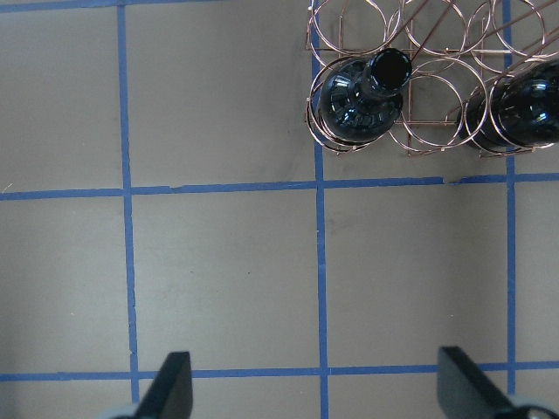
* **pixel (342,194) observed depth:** 0.506 m
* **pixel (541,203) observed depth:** 0.501 m
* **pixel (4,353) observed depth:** 0.525 m
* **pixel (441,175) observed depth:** 0.503 m
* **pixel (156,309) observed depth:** 0.518 m
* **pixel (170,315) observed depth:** 0.518 m
